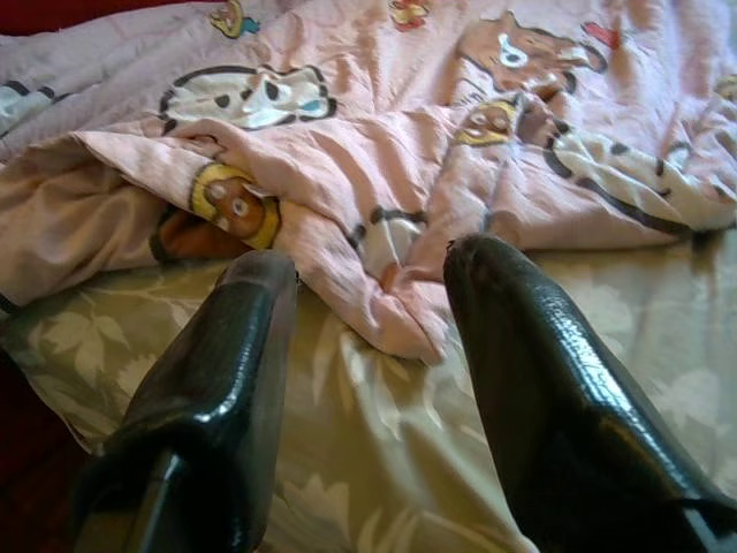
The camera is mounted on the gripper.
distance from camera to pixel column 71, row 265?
Roughly 342mm
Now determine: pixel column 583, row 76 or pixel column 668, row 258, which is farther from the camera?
Pixel column 583, row 76
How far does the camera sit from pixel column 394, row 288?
Roughly 314mm
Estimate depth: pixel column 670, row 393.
Roughly 279mm
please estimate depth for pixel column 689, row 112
Roughly 465mm
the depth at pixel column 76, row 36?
Roughly 531mm
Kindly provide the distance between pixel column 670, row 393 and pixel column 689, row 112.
Roughly 335mm
